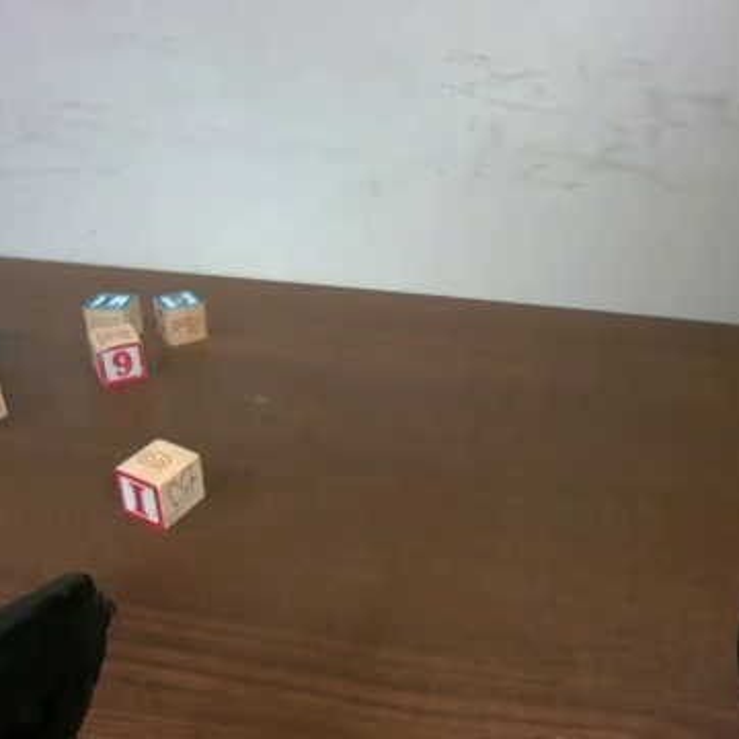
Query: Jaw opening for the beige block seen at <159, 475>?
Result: About 5 centimeters
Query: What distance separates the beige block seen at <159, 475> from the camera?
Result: About 33 centimeters
